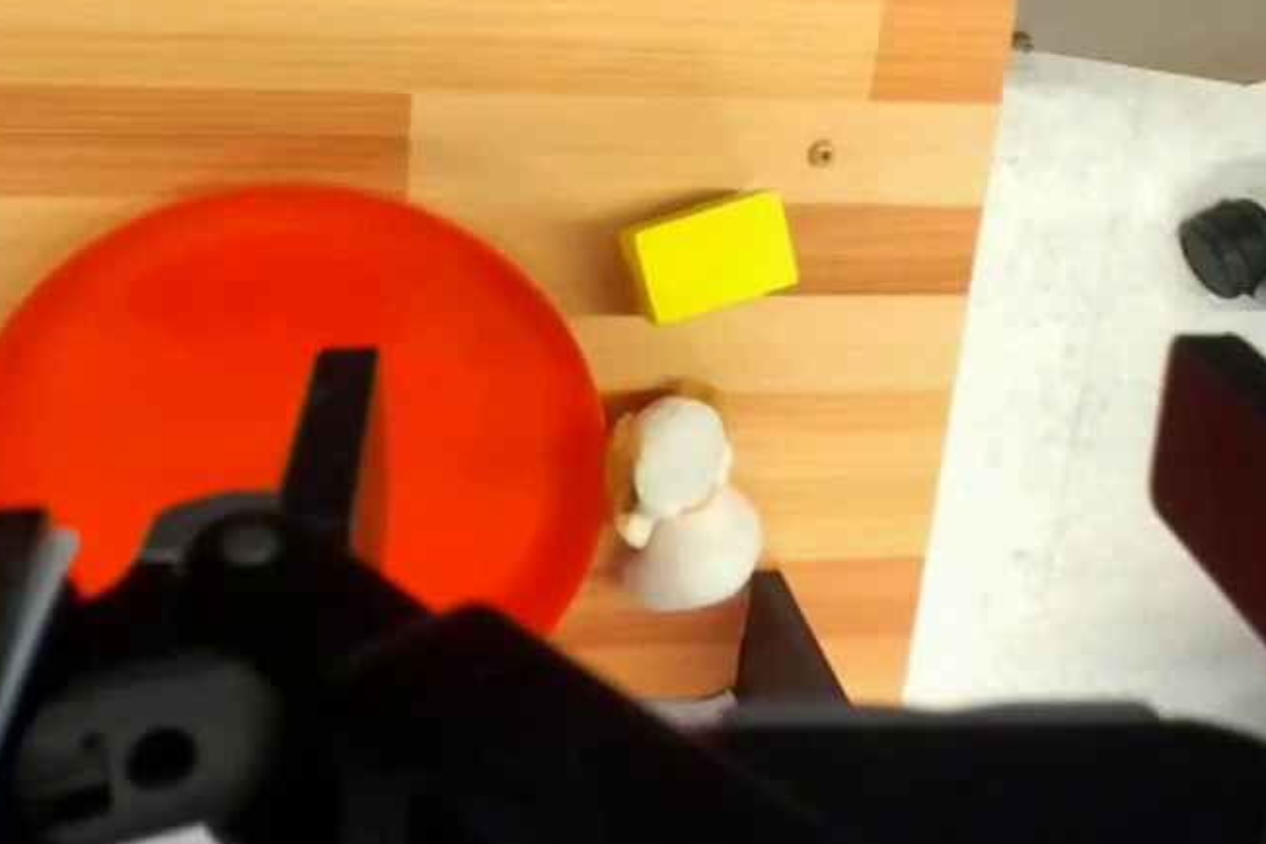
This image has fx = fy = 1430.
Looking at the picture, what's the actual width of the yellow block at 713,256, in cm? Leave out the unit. 3.2
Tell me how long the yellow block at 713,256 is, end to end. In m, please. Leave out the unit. 0.048
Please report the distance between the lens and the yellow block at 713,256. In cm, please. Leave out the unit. 40.8
